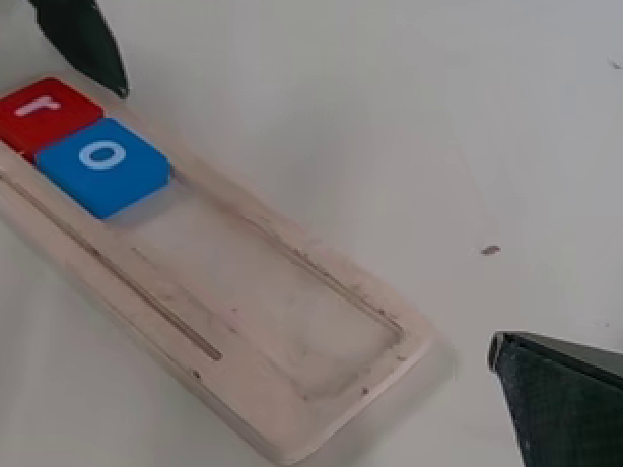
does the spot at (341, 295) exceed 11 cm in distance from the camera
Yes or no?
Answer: yes
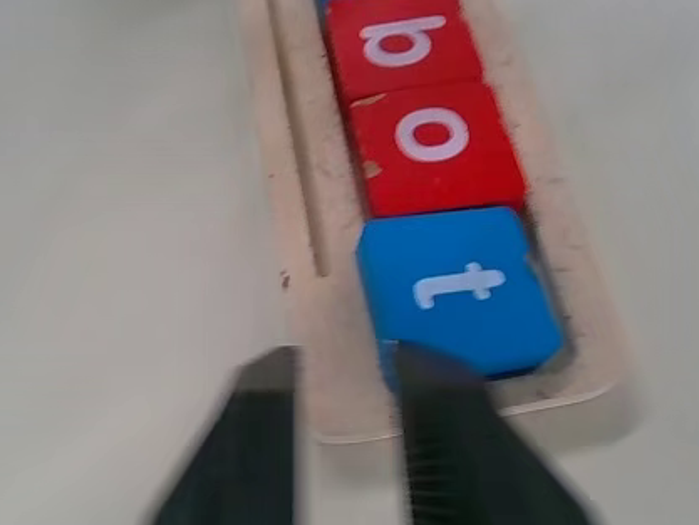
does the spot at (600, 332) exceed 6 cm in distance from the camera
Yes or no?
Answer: yes
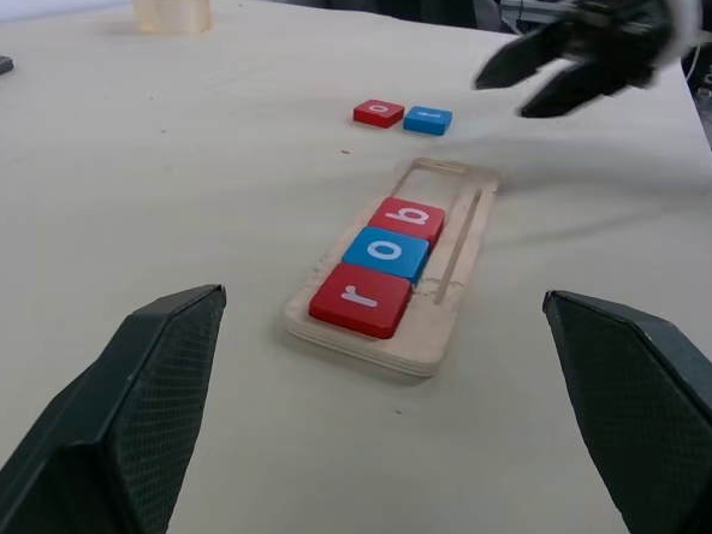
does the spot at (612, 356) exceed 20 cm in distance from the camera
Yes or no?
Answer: no
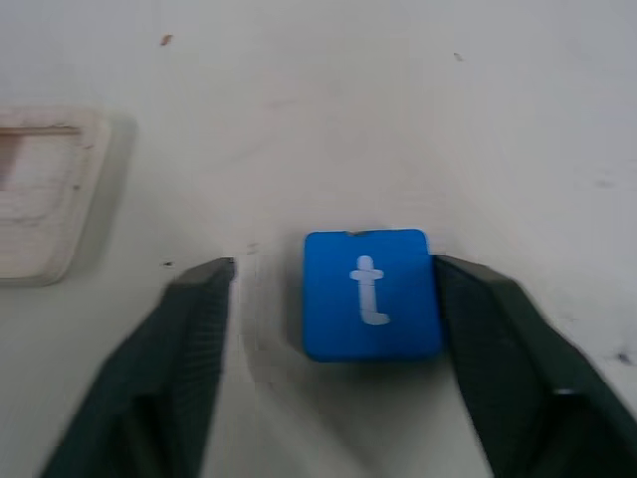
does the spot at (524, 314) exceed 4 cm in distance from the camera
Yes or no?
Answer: yes
